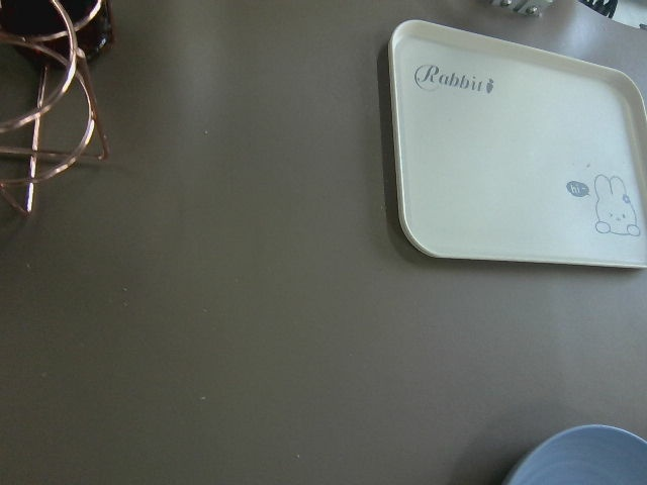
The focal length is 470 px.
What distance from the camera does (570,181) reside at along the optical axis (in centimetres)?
46.4

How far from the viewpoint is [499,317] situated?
398mm

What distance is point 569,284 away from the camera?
0.431 metres

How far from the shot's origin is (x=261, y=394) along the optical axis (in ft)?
1.051

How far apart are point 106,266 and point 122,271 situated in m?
0.010

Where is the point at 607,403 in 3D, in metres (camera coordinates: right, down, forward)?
(0.249, 0.139, 0.411)

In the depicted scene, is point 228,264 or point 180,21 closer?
point 228,264

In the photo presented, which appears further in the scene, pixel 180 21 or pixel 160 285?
pixel 180 21

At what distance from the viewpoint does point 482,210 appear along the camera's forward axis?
0.420 metres

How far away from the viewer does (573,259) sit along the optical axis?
1.442ft

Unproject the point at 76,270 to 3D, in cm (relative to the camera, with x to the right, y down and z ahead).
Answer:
(-15.9, 1.6, 30.2)

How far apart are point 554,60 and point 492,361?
327 mm

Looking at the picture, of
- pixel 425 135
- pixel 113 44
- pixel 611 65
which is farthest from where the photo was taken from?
pixel 611 65

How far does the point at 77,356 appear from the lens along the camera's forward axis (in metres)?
0.291

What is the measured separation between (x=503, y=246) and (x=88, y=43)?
36.0 centimetres

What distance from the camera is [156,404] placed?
0.298 meters

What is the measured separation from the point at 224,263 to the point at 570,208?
1.099 ft

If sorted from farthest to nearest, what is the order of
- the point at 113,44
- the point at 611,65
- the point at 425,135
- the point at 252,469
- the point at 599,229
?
the point at 611,65 → the point at 599,229 → the point at 425,135 → the point at 113,44 → the point at 252,469

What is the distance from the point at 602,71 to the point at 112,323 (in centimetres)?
54.8

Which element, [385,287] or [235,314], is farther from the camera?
[385,287]

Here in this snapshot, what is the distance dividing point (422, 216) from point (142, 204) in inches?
8.67

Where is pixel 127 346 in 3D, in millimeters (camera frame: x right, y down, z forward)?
(-126, 65, 301)

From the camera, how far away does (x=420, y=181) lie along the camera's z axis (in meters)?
0.405
